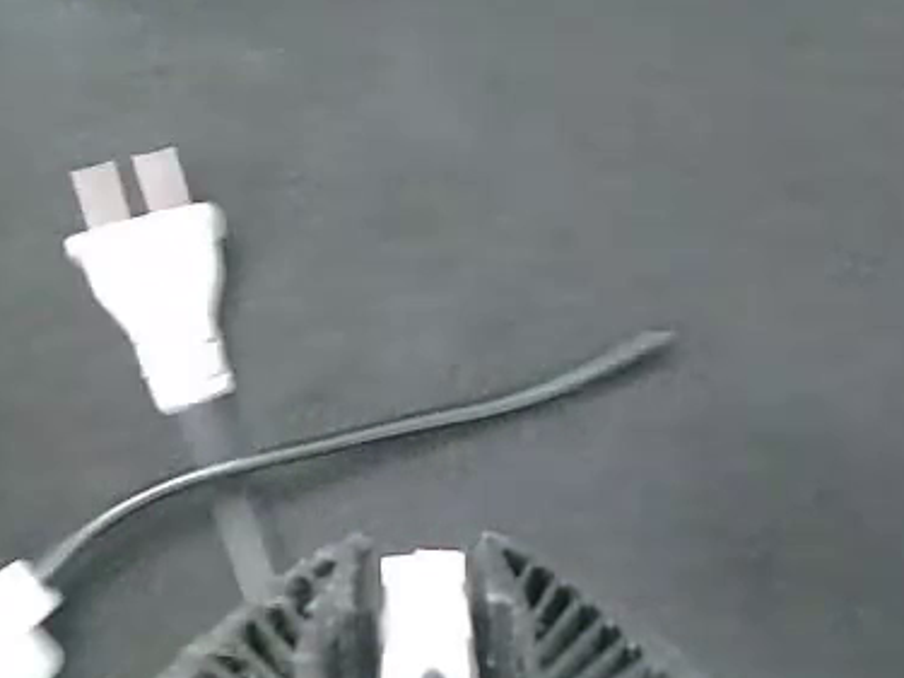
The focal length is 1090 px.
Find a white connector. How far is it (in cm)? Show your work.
Pixel: (155, 271)
Edge pixels: (106, 309), (218, 243)
Apparent span = √((218 - 106)² + (309 - 243)²) = 130 px
True span ≈ 2.6 cm
Depth = focal length · true span / apparent span = 1090 · 2.6 / 130 = 21.8 cm
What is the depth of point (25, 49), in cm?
23.9
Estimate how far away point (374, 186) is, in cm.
22.4
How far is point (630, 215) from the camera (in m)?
0.219
